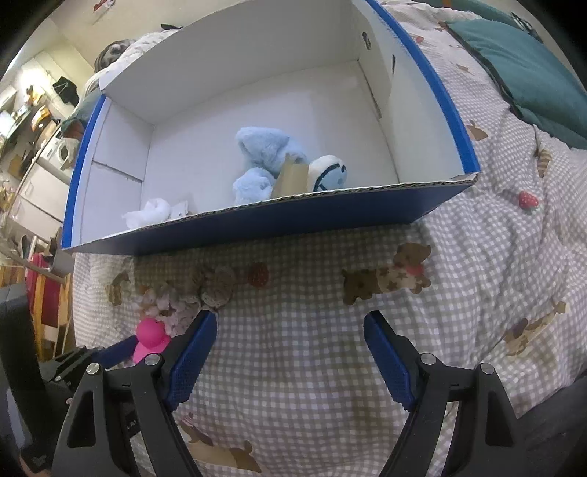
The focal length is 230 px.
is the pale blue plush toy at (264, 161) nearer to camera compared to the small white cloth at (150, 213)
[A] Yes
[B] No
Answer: [A] Yes
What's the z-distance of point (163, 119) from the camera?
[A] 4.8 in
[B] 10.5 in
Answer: [B] 10.5 in
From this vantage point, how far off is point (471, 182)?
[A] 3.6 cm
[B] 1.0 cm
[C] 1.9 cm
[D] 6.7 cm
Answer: [D] 6.7 cm
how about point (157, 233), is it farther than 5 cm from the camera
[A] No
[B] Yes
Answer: [B] Yes
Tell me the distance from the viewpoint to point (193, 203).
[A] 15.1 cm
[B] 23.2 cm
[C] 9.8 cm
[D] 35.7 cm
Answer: [B] 23.2 cm
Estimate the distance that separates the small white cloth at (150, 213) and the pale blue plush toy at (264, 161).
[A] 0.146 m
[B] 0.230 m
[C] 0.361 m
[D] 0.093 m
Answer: [A] 0.146 m
